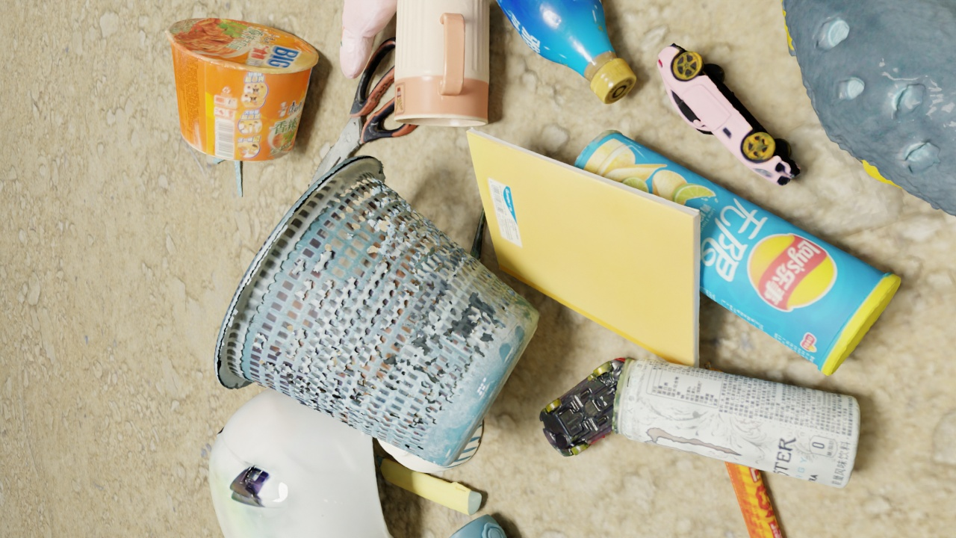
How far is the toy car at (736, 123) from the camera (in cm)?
45.5
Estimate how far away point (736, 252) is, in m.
0.425
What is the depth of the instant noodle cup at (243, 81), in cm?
74.1
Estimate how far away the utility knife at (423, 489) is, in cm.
71.6
